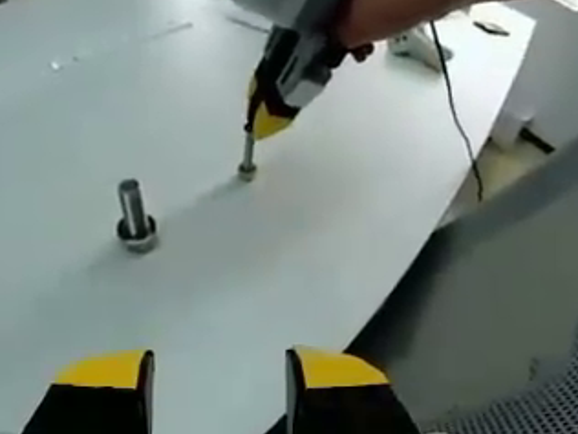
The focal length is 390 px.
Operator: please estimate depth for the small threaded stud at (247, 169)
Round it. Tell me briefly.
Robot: 40 cm or so.
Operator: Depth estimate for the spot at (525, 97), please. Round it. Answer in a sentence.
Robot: The camera is 192 cm from the spot at (525, 97).
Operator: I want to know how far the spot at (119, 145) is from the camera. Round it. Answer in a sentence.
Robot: That's 41 cm.
